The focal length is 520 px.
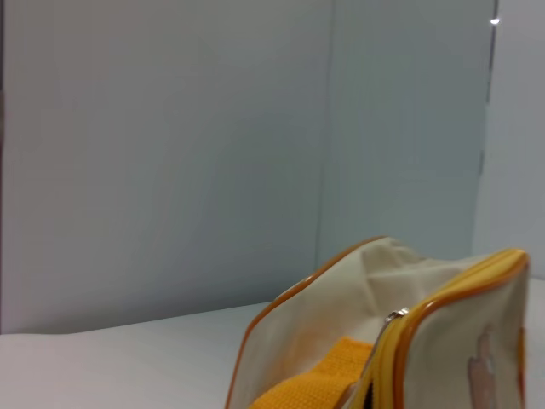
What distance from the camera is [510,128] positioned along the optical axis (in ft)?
3.050

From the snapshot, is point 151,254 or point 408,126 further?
point 408,126

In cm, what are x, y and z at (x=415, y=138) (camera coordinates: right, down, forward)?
(23.7, -10.9, 83.2)

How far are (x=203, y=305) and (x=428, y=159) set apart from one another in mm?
475

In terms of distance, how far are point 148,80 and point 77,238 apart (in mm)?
170

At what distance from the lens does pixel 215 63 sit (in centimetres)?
57.1

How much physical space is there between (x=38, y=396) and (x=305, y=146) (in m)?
0.426

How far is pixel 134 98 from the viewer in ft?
1.689

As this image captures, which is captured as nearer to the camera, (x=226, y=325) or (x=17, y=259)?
(x=17, y=259)

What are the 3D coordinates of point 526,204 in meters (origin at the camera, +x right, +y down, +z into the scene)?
(0.454, -0.005, 0.917)

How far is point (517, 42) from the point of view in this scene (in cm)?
91.2

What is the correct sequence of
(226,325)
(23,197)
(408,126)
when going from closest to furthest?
(23,197), (226,325), (408,126)

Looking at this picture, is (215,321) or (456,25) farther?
(456,25)

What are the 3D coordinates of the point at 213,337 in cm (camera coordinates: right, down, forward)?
(-5.1, 12.6, 50.0)

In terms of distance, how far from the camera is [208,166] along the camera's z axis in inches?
22.77

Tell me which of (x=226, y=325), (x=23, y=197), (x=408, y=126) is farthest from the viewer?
(x=408, y=126)

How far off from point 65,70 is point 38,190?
0.362ft

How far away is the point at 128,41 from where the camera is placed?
50.3cm

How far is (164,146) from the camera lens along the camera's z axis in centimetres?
54.1

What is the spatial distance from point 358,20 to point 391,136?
0.178 meters

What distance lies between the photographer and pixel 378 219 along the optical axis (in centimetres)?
78.9

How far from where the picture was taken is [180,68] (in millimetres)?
544

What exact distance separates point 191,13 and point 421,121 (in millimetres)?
444
